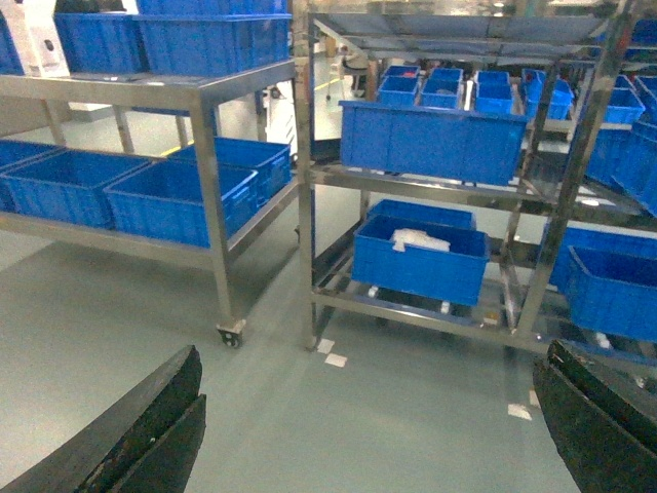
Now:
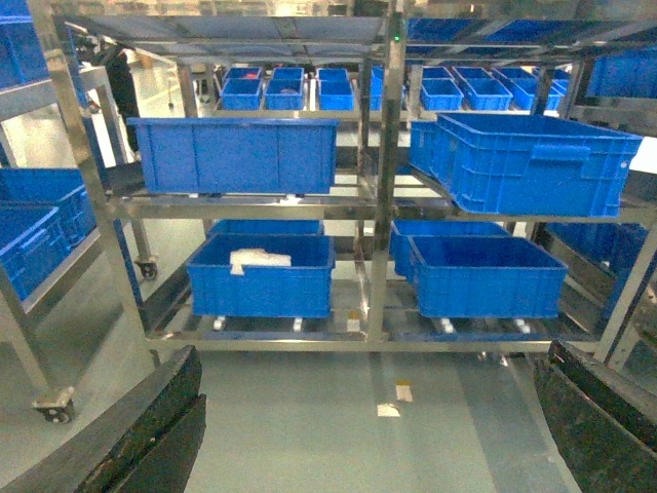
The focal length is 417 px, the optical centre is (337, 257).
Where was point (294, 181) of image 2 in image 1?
[474, 171]
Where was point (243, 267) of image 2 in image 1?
[405, 245]
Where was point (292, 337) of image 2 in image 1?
[438, 317]
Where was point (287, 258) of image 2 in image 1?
[447, 244]
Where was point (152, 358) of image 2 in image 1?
[311, 311]
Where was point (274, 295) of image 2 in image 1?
[428, 276]
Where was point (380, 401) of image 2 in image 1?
[512, 400]
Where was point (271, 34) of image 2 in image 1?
[478, 33]
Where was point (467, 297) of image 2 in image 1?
[630, 315]
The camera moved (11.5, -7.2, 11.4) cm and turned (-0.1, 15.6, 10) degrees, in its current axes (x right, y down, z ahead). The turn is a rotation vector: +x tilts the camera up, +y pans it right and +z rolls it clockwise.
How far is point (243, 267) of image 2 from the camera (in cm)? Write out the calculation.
Same point in image 1: (405, 245)
Lens distortion: small
Without the rotation = (405, 245) rotated by (0.1, -15.6, -10) degrees = (288, 243)
Shift in x = 288 - 243 = 45 px
Pixels from centre = 288 - 337 = -49 px
Depth = (focal length * move right - pixels from centre * move ahead) / shift = (417 * 11.5 - (-49) * 11.4) / 45 = (4795.5 - (-558.6)) / 45 = 5354.1 / 45 = 119.0 cm
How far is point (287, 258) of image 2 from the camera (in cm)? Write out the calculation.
Same point in image 1: (447, 244)
Lens distortion: small
Without the rotation = (447, 244) rotated by (0.1, -15.6, -10) degrees = (328, 235)
Shift in x = 328 - 287 = 41 px
Pixels from centre = 328 - 337 = -9 px
Depth = (focal length * move right - pixels from centre * move ahead) / shift = (417 * 11.5 - (-9) * 11.4) / 41 = (4795.5 - (-102.6)) / 41 = 4898.1 / 41 = 119.5 cm
